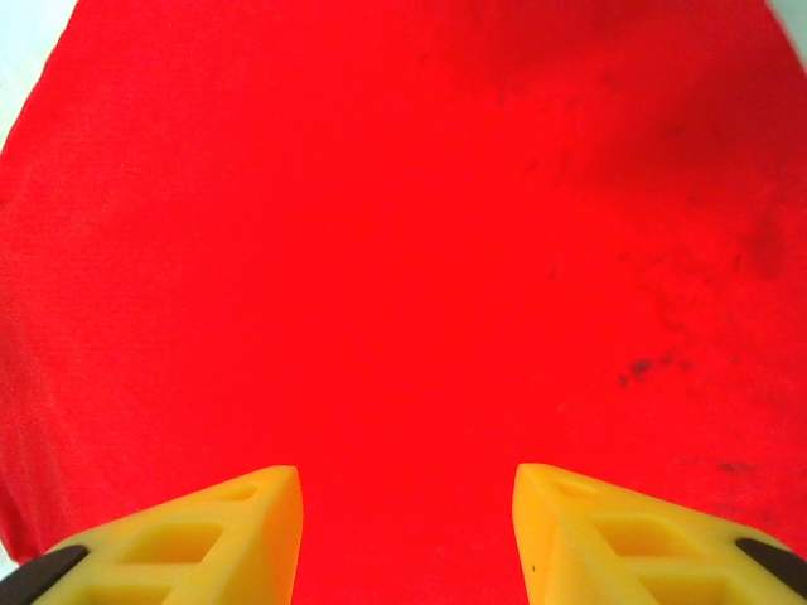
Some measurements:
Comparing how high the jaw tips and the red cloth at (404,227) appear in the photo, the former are lower.
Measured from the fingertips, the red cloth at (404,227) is 12.1 cm away.
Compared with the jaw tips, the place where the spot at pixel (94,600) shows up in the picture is lower.
